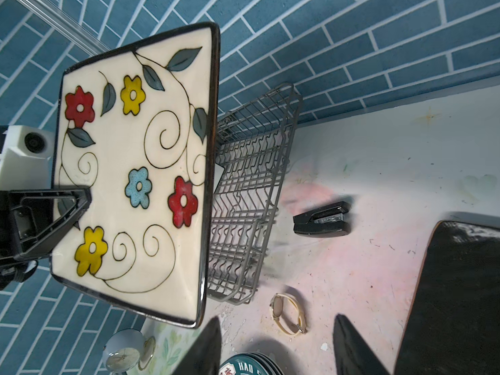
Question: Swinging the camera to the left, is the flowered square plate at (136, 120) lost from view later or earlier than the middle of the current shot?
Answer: Later.

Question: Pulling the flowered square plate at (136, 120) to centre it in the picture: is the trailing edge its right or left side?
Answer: Left.

